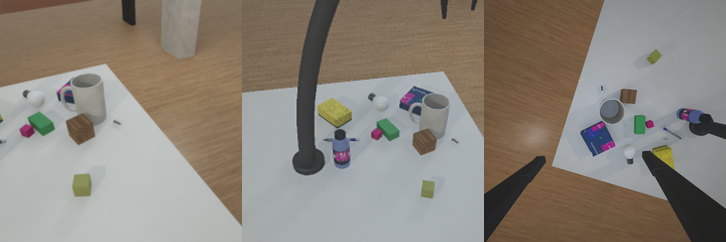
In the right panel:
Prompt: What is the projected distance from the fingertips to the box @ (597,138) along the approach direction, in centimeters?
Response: 32.1 centimeters

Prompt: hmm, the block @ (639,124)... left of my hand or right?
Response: Right

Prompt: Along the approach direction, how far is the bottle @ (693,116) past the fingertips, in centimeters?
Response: 28.3 centimeters

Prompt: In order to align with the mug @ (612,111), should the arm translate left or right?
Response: Right

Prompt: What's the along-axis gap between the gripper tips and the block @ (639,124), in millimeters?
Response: 335 millimeters

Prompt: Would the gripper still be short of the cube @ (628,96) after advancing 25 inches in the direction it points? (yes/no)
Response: No

